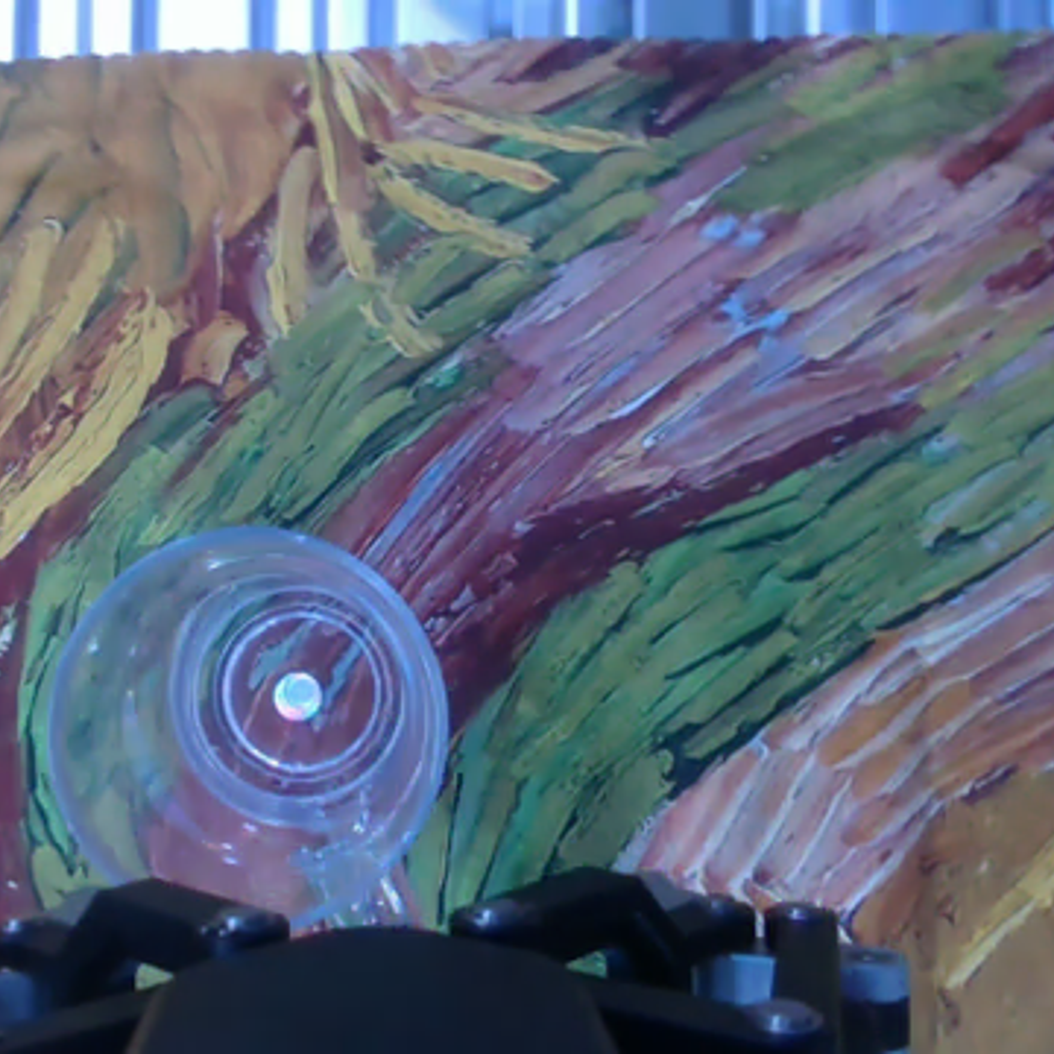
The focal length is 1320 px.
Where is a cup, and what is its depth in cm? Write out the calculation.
Position in the image: (250, 718)
Edge pixels: (55, 677), (442, 758)
Apparent size = √((442 - 55)² + (758 - 677)²) = 395 px
Physical size ≈ 12.5 cm
Distance = focal length × physical size / apparent size = 1320 × 12.5 / 395 = 41.8 cm
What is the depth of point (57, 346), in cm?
43.2
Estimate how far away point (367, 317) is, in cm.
43.0
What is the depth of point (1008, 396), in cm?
42.1
